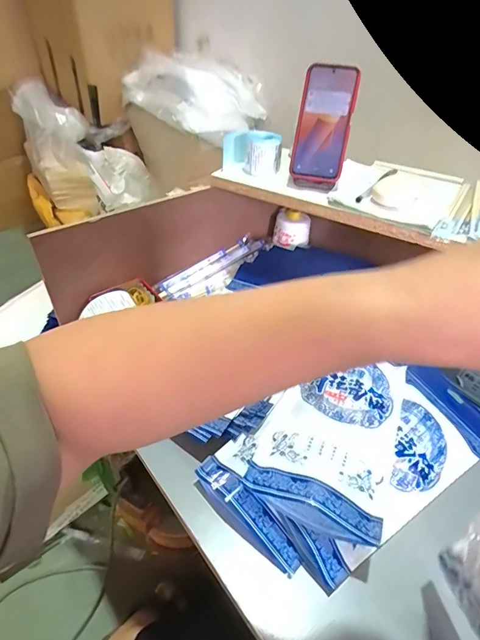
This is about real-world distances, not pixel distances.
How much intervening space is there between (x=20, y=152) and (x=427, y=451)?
198.8cm

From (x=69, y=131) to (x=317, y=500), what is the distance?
1364mm

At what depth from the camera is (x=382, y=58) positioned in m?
0.90

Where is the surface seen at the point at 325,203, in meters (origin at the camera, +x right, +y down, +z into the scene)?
(0.128, -0.173, 0.576)

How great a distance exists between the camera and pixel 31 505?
8.55 inches

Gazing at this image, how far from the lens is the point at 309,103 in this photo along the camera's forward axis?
57.9 centimetres

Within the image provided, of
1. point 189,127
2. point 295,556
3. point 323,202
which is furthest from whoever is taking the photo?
point 189,127

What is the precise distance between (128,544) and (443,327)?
3.291 feet

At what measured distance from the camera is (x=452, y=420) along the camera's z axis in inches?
20.16

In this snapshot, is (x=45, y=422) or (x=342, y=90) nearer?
(x=45, y=422)

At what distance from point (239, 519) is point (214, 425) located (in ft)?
0.34

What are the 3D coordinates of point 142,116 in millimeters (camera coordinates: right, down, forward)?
(-349, -731, 1384)

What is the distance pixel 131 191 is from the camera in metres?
1.50

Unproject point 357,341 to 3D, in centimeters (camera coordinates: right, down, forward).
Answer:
(4.8, 0.9, 15.7)

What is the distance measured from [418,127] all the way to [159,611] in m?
1.25

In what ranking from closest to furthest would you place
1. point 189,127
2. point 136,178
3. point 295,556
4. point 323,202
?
point 295,556 → point 323,202 → point 189,127 → point 136,178

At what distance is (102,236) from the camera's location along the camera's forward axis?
23.43 inches

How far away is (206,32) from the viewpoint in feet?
4.35

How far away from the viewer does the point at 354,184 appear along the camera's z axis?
62.9cm

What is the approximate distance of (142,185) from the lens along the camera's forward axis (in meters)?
1.53

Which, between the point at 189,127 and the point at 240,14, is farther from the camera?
the point at 240,14

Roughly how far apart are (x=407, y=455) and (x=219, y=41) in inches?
58.05

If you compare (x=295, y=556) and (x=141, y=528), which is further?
(x=141, y=528)
